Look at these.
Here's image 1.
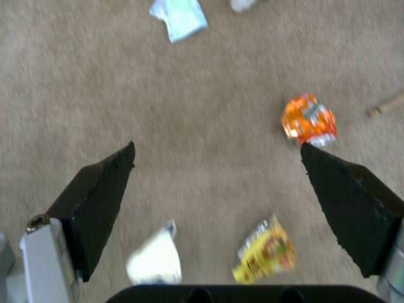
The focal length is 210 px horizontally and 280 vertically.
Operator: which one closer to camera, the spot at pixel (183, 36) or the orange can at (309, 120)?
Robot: the orange can at (309, 120)
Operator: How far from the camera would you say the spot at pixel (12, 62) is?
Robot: 15.8 inches
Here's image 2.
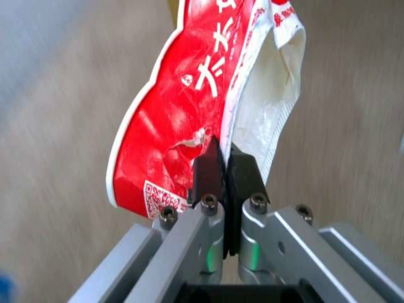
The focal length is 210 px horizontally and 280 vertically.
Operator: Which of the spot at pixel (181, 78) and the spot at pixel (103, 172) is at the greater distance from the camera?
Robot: the spot at pixel (103, 172)
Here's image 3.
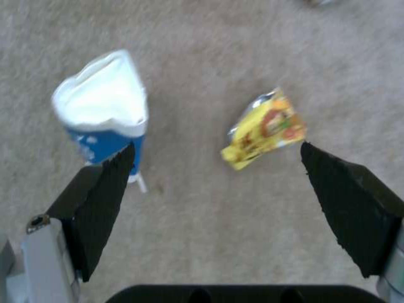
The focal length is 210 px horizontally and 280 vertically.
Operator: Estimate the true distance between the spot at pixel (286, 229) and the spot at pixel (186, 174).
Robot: 5.3 inches
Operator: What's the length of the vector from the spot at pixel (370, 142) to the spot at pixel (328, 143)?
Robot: 2.4 inches
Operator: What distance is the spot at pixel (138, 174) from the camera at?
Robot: 9.4 inches
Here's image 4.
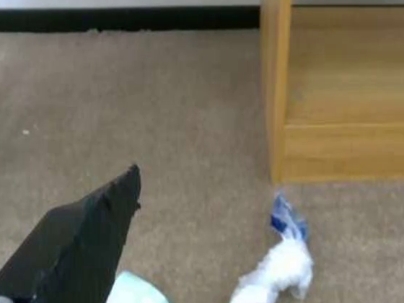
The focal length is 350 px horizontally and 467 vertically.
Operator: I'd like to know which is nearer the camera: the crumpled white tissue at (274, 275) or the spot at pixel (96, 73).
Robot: the crumpled white tissue at (274, 275)
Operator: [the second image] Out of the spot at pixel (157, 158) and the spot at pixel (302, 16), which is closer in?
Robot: the spot at pixel (157, 158)
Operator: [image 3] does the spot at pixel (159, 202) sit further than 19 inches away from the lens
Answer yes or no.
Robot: no
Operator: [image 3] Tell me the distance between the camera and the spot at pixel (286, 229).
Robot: 9.9 inches
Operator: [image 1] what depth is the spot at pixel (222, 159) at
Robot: 14.5 inches
